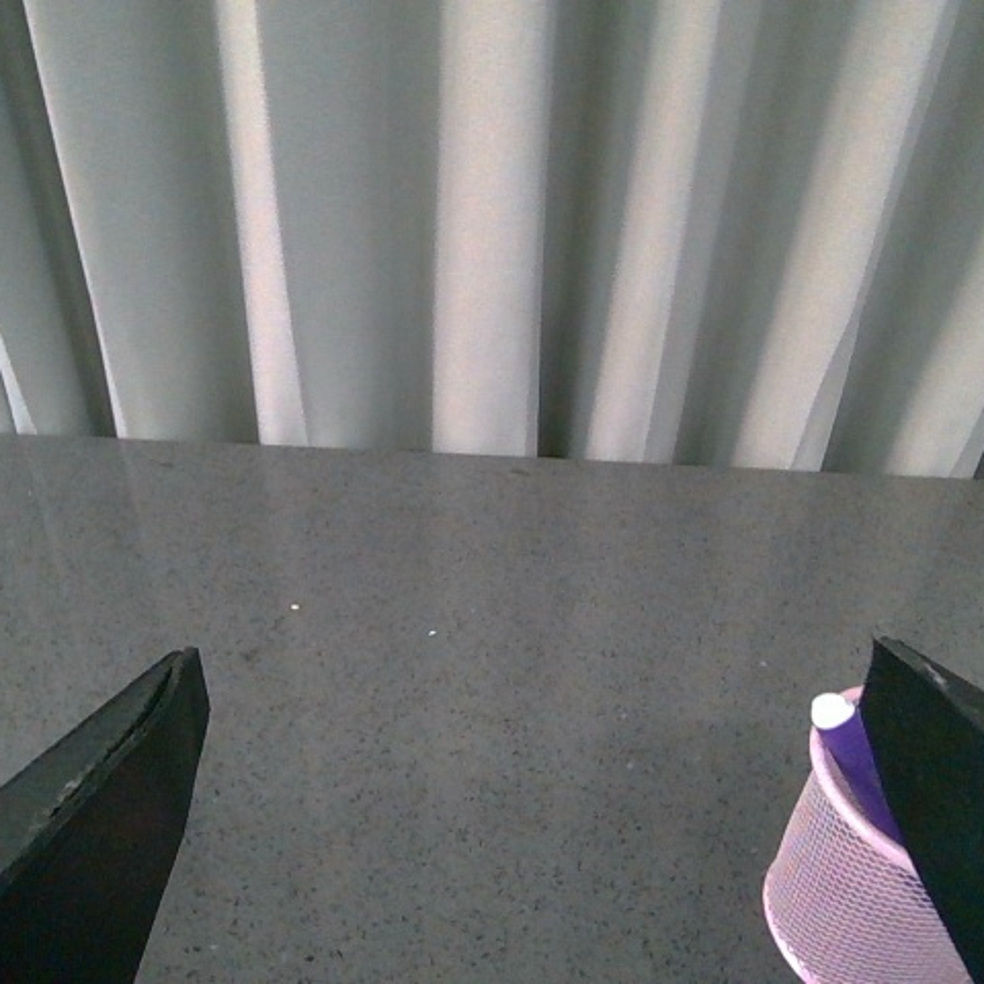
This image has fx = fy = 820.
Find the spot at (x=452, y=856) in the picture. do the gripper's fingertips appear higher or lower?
higher

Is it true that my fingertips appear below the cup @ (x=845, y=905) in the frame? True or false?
false

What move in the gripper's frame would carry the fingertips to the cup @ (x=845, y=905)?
13.1 centimeters right; 19.5 centimeters down; 9.8 centimeters forward

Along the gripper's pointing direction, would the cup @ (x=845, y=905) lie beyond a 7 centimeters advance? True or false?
true

